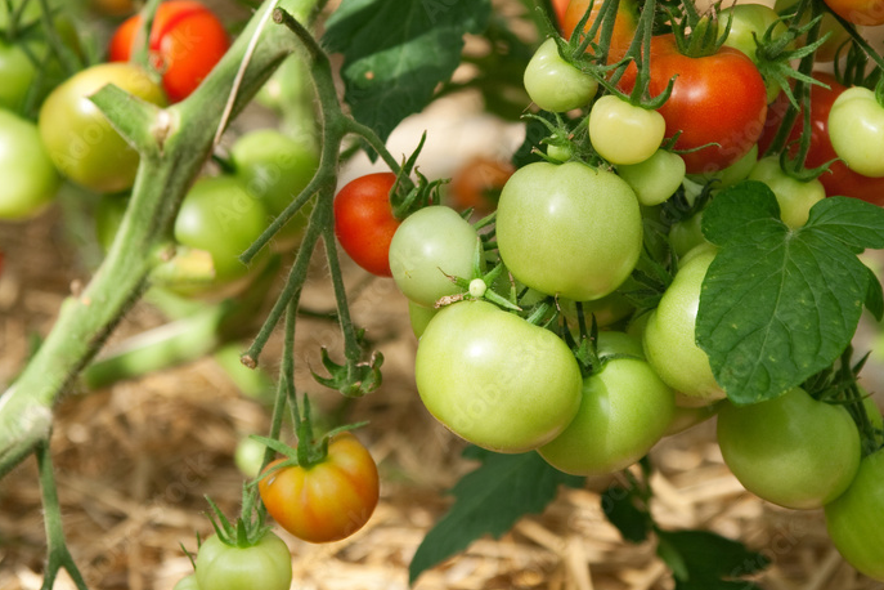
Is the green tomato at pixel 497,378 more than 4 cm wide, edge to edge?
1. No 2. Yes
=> 2
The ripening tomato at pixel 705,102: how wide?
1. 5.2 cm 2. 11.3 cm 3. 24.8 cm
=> 1
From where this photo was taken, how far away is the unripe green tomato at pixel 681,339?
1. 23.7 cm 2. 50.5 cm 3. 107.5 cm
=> 2
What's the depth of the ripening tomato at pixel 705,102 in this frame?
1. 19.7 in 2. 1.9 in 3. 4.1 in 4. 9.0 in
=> 1
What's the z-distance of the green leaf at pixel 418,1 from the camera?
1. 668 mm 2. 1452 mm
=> 1
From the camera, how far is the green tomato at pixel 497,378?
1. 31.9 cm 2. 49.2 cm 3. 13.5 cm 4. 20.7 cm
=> 2
